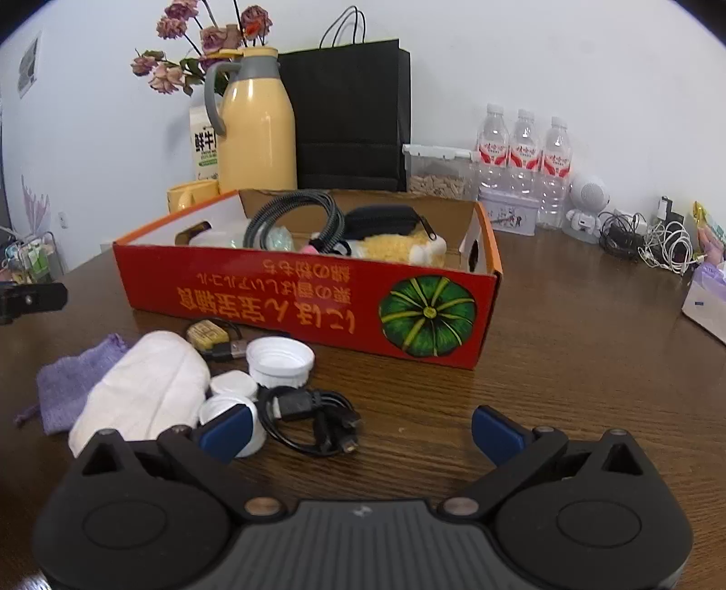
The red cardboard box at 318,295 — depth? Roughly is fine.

Depth: 8 inches.

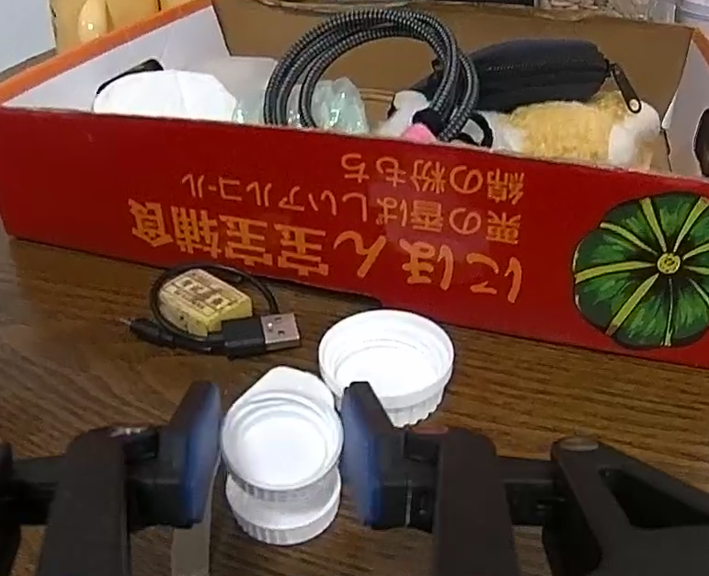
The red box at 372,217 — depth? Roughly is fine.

Depth: 9 inches.

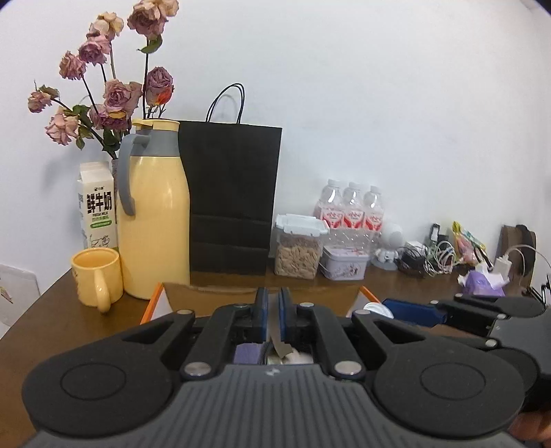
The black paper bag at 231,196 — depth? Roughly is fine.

Depth: 21 inches.

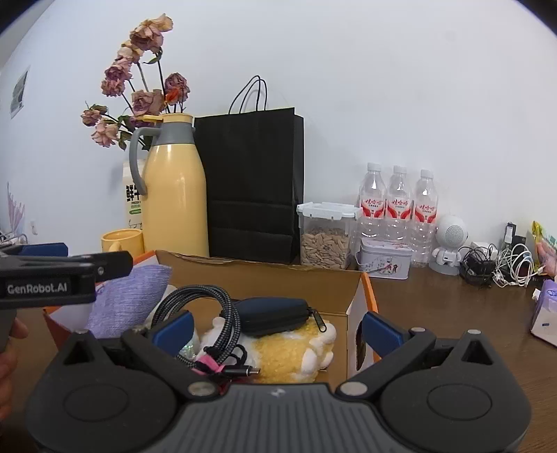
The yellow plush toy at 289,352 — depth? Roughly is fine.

Depth: 8 inches.

